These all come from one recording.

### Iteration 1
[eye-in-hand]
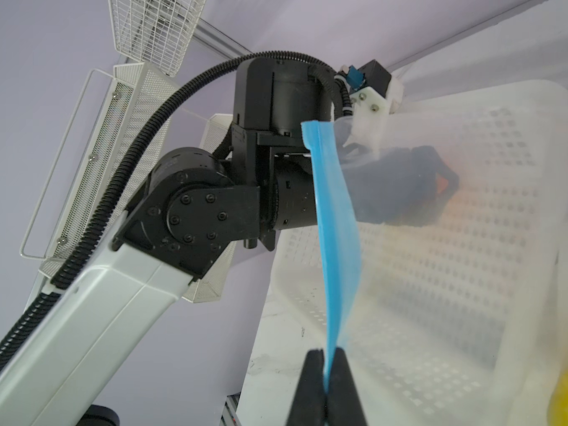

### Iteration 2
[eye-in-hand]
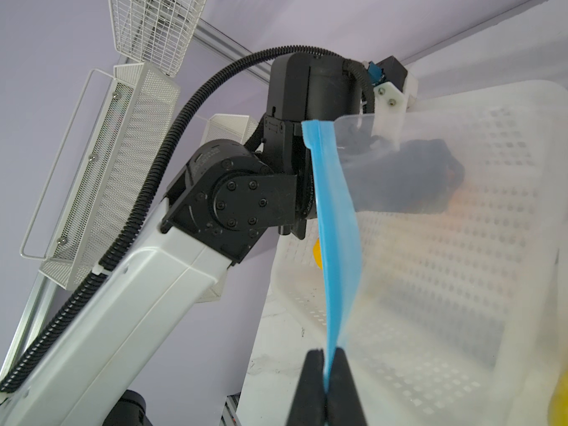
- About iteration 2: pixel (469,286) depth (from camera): 28.3 centimeters
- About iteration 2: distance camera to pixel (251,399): 62.6 centimeters
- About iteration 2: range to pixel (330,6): 44.7 centimeters
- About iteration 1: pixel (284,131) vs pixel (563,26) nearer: pixel (284,131)
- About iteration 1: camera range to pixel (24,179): 53.5 centimeters
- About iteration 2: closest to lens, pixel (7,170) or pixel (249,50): pixel (7,170)
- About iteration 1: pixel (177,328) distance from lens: 67.0 centimeters
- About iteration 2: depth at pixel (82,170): 55.1 centimeters
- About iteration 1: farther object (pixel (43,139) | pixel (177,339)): pixel (177,339)
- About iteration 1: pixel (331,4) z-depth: 44.4 centimeters
